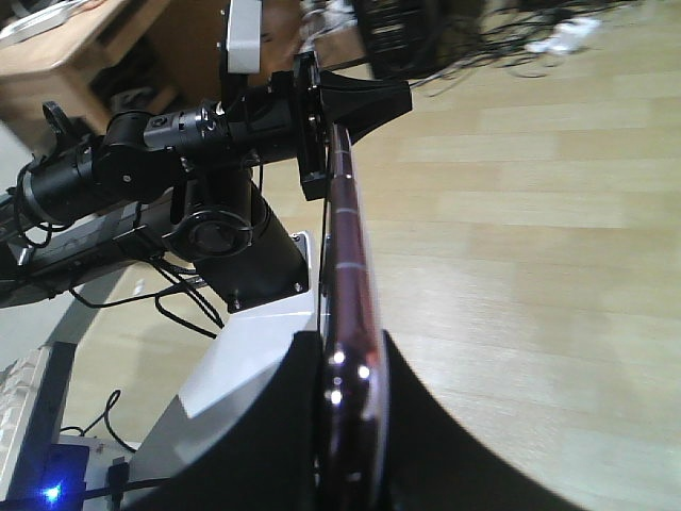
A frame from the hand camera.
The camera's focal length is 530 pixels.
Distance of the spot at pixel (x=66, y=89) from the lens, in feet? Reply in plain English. I'd say 4 ft.
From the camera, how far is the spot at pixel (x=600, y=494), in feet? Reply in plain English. Its depth is about 3 ft.
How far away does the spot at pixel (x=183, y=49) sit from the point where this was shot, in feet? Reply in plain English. Looks like 7 ft.
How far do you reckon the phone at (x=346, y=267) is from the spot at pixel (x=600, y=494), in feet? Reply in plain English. Approximately 4 ft.
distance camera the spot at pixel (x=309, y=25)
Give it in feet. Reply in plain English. The spot at pixel (x=309, y=25) sits about 7 ft away.
